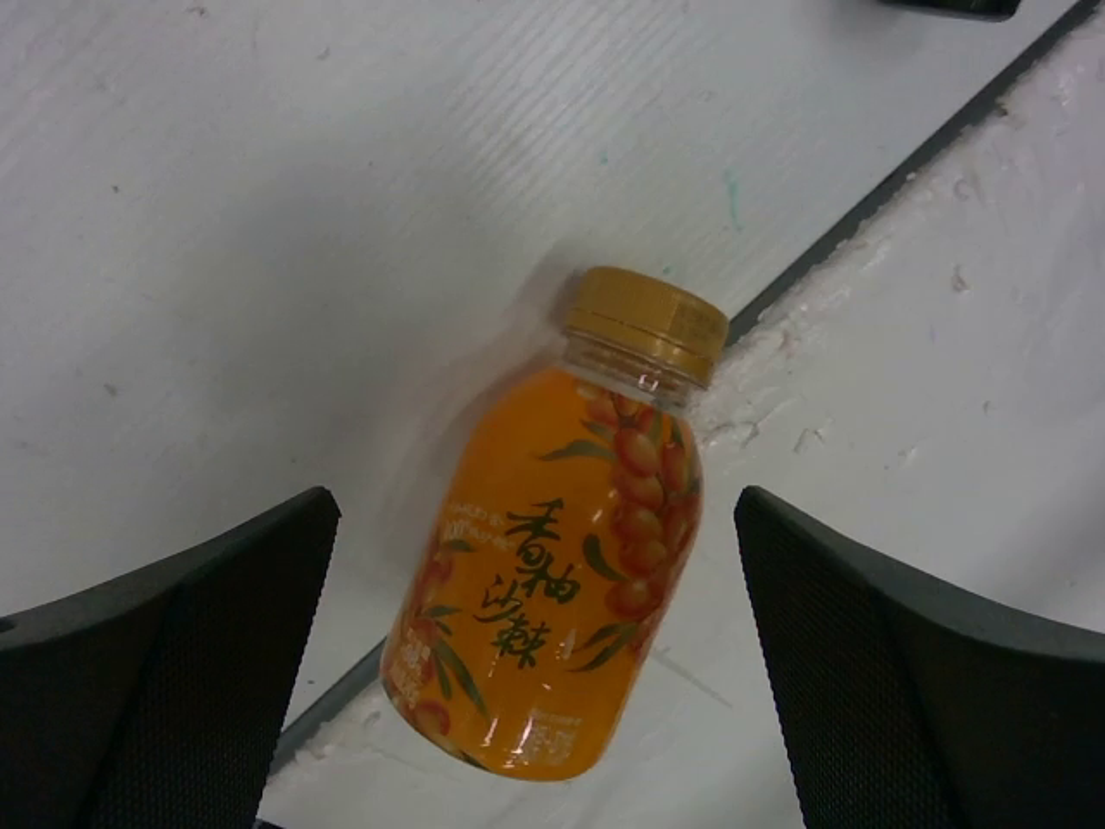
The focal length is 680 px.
> which is bigger, the cap seen at (634, 311) or the orange bottle, in real life?
the orange bottle
> In the image, is the cap seen at (634, 311) up or down from the orange bottle?
up
